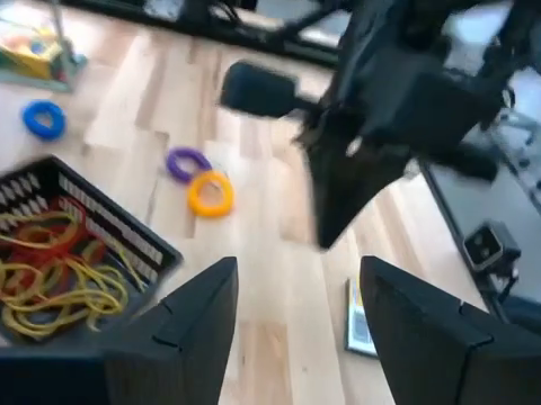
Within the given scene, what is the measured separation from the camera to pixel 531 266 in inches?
70.05

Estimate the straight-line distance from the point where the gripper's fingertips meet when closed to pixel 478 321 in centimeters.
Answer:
5.1

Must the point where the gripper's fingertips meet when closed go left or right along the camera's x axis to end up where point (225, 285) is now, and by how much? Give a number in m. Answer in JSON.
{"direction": "left", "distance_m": 0.020}

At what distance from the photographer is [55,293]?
279 millimetres

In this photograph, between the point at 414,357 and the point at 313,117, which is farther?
the point at 313,117

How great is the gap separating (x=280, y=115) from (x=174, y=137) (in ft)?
0.901

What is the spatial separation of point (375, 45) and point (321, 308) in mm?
232

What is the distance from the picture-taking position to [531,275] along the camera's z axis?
1734mm

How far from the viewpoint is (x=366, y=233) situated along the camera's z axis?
1.394 feet

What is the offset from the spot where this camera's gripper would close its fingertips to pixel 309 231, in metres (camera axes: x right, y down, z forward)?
(0.033, 0.012, 0.294)

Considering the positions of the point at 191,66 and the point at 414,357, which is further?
the point at 191,66

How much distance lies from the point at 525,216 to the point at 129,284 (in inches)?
92.80

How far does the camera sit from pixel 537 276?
1.737 m

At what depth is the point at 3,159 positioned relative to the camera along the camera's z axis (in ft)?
1.183

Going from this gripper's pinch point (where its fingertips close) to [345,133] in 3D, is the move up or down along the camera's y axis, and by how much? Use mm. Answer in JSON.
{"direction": "up", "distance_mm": 62}

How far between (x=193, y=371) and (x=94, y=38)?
0.624 meters

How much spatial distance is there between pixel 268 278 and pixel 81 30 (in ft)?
1.622

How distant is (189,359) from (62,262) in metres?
0.279

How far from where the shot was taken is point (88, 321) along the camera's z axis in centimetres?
27.3

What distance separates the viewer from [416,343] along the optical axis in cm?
7.5

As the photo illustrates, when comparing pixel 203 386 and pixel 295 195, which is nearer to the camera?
pixel 203 386

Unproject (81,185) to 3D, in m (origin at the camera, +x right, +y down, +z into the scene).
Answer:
(-0.152, -0.014, 0.292)

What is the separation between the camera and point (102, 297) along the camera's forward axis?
28.4cm

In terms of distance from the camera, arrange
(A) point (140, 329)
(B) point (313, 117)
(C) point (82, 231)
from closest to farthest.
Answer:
(A) point (140, 329)
(B) point (313, 117)
(C) point (82, 231)

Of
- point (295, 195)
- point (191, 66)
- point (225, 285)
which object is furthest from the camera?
point (191, 66)

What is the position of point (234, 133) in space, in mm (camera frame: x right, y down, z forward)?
(-48, -92, 488)

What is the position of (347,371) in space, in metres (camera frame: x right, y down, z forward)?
(0.065, 0.143, 0.306)
